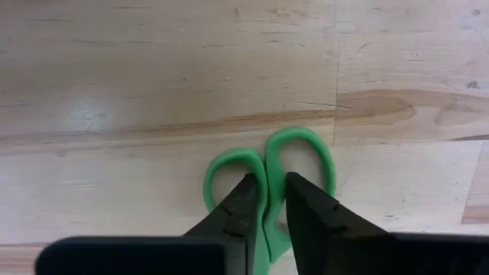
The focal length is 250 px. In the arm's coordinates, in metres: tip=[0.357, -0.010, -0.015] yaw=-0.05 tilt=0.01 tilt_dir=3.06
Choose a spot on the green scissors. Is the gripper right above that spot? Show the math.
Green scissors: pixel (269, 179)
Going straight down, the gripper lands at: (269, 183)
Gap right in the picture ≈ 0.000 m
Gap up in the picture ≈ 0.003 m
Picture right, in the arm's axes = (cos(yaw), sin(yaw)) = (cos(-0.05), sin(-0.05)) = (0.999, -0.050)
Picture up, in the arm's axes = (-sin(yaw), cos(yaw)) = (0.050, 0.999)
Move = gap right × picture right + gap up × picture up = 0.000 × (0.999, -0.050) + 0.003 × (0.050, 0.999) = (0.000, 0.003) m
New position = tip + move = (0.357, -0.010) + (0.000, 0.003) = (0.357, -0.007) m
Length of the move = √(0.000² + 0.003²) = 0.003 m
Lined up (within 0.02 m)? 0.003 < 0.02, so yes
